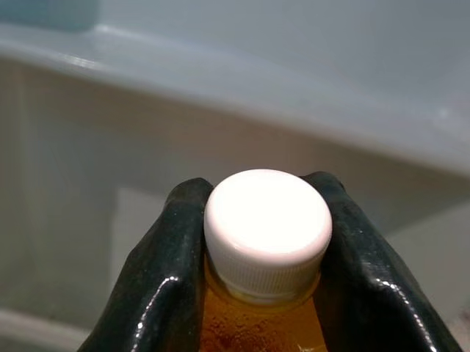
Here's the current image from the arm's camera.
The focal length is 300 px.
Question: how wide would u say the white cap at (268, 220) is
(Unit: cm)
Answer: 3 cm.

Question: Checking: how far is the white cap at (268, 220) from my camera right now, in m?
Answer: 0.06 m.

